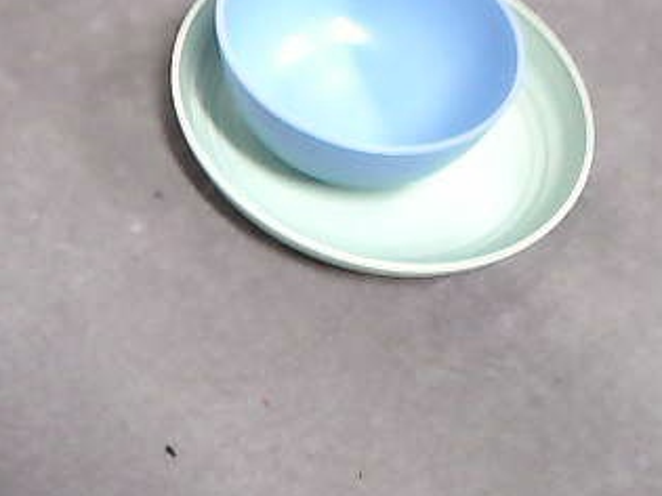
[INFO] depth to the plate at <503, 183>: 47 centimetres
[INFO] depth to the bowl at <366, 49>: 48 centimetres
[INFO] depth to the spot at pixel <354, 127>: 46 centimetres
